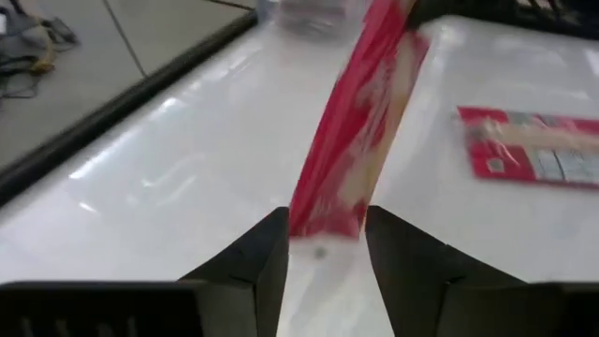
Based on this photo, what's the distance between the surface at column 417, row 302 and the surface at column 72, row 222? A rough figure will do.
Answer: 28 centimetres.
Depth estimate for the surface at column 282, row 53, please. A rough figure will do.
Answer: 44 centimetres.
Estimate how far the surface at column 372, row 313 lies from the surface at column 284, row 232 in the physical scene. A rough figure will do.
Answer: 15 centimetres.
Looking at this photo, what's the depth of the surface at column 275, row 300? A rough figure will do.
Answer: 8 centimetres.
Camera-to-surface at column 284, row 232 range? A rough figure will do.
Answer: 9 centimetres.
